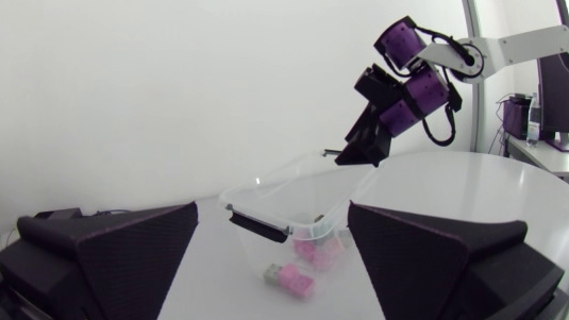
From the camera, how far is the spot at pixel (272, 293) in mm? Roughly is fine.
377 mm
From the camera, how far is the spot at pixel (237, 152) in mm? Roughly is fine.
777 mm
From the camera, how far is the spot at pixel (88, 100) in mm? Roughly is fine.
571 mm
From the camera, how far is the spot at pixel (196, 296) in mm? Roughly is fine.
373 mm
